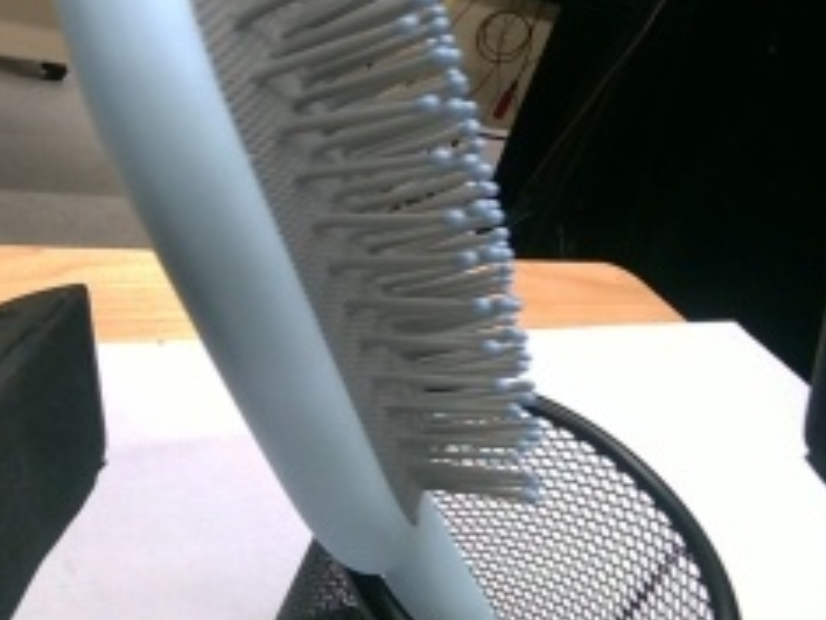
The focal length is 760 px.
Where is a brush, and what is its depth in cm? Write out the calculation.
Pixel: (257, 33)
Edges: (183, 300), (494, 192)
Span in the image = √((494 − 183)² + (300 − 192)²) = 329 px
Real span ≈ 3.7 cm
Depth = focal length × real span / span in the image = 760 × 3.7 / 329 = 8.5 cm
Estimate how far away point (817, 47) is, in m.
1.229
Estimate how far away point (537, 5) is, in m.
1.563
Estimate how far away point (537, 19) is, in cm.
158.7
